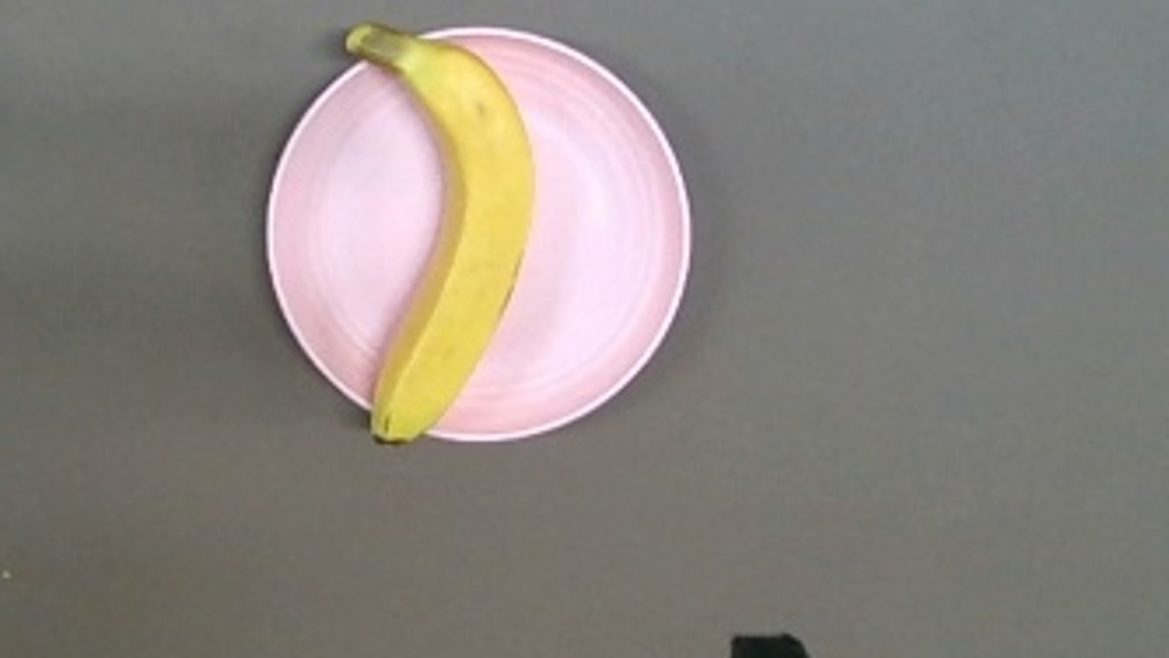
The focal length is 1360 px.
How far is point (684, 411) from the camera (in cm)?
65.7
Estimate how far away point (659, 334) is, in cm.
62.9
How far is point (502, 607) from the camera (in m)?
0.680
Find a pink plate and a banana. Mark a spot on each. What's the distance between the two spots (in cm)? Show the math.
Pink plate: pixel (355, 208), depth ≈ 64.4 cm
Banana: pixel (470, 110), depth ≈ 60.9 cm
Offset in the image plane ≈ 7.0 cm
Depth offset = 64.4 - 60.9 = 3.5 cm
Straight-line distance = √(offset in the image plane² + depth offset²) = √(7.0² + 3.5²) = 7.8 cm
